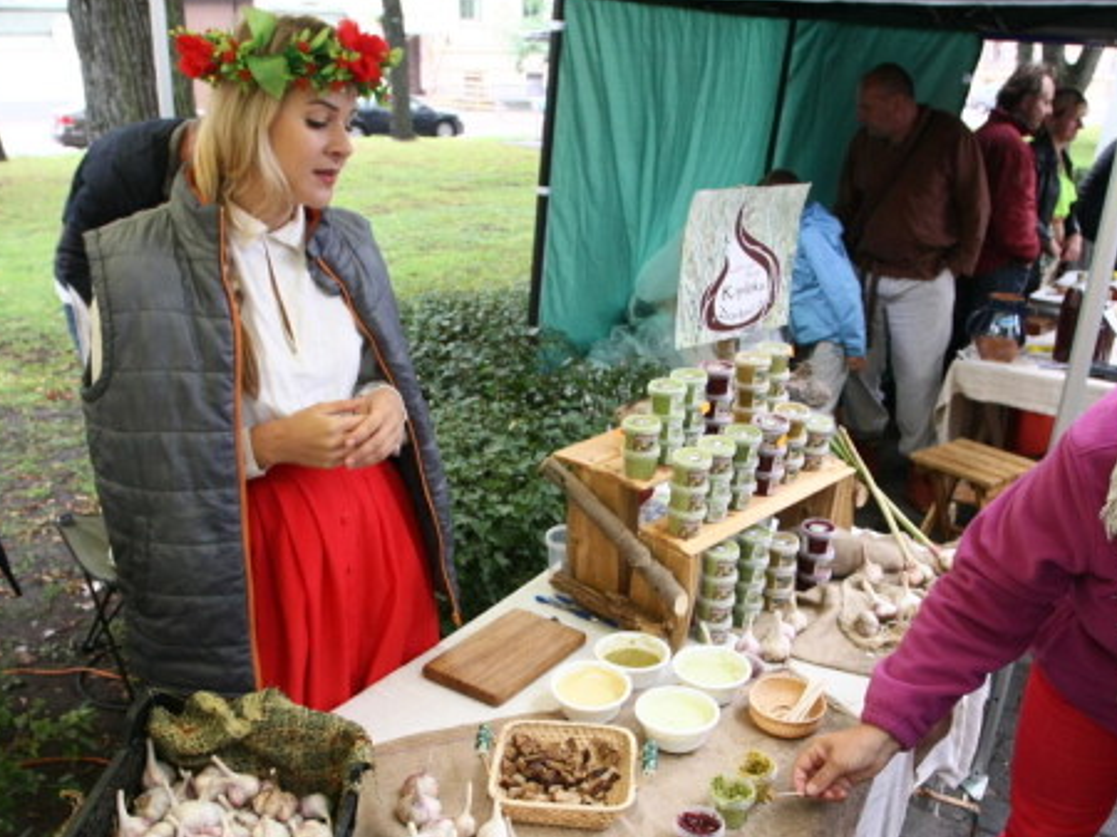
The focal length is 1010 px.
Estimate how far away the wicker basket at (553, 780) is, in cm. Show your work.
Endpoints: (486, 773), (639, 773)
Real size ≈ 28.6 cm
Size in the image = 639 - 486 = 153 px
Distance from the camera = focal length * real size / size in the image = 1010 * 28.6 / 153 = 188.8 cm
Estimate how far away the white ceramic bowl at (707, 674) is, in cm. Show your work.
Endpoints: (678, 651), (746, 686)
Real size ≈ 17.7 cm
Size in the image = sqrt((746 - 678)^2 + (686 - 651)^2) = 76 px
Distance from the camera = focal length * real size / size in the image = 1010 * 17.7 / 76 = 235.2 cm
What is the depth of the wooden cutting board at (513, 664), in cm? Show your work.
Endpoints: (422, 674), (585, 635)
Real size ≈ 38.5 cm
Size in the image = sqrt((585 - 422)^2 + (674 - 635)^2) = 168 px
Distance from the camera = focal length * real size / size in the image = 1010 * 38.5 / 168 = 231.5 cm
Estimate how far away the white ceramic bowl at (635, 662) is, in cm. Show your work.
Endpoints: (593, 653), (671, 653)
Real size ≈ 18.0 cm
Size in the image = 671 - 593 = 78 px
Distance from the camera = focal length * real size / size in the image = 1010 * 18.0 / 78 = 233.1 cm
